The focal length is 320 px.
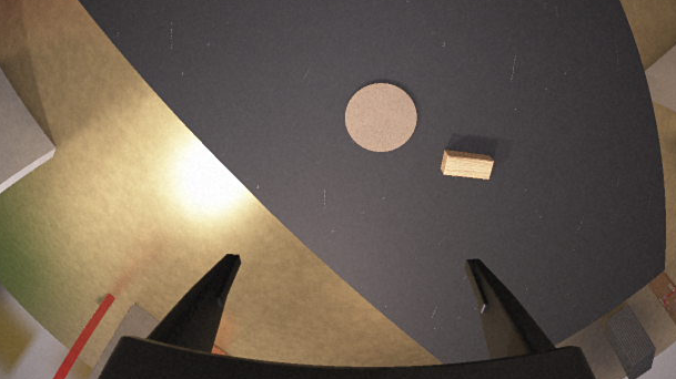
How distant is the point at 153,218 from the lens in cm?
147.1

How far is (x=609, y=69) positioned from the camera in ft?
1.071

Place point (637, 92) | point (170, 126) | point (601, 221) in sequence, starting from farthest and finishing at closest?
point (170, 126) → point (601, 221) → point (637, 92)

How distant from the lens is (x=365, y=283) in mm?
537

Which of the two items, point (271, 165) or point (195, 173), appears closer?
point (271, 165)

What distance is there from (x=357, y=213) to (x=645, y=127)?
1.697 ft

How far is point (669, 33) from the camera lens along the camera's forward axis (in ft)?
2.609

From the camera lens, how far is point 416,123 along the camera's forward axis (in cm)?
39.9

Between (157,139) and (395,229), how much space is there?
121.2 cm

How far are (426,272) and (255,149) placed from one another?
33.9 centimetres

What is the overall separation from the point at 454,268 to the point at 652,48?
1.495 meters

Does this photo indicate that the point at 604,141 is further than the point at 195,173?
No

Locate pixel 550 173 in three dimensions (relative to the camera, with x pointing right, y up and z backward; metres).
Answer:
(0.321, 0.025, -0.415)

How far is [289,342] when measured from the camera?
73.80 inches

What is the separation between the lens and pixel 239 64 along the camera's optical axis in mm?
375

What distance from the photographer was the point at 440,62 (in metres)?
0.358

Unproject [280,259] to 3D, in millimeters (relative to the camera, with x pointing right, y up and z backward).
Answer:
(-282, -343, -1526)
